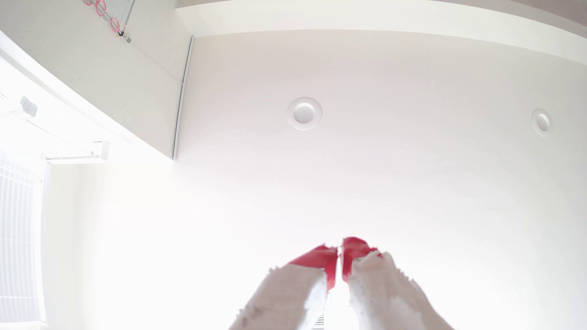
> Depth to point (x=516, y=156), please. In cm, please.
71.4 centimetres.
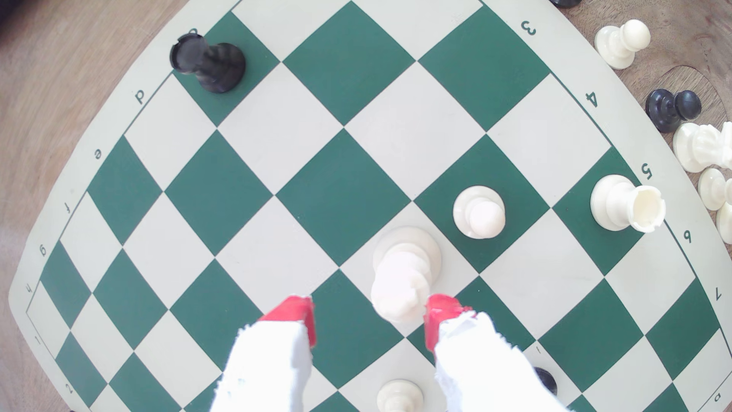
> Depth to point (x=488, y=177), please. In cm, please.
17.1 centimetres.
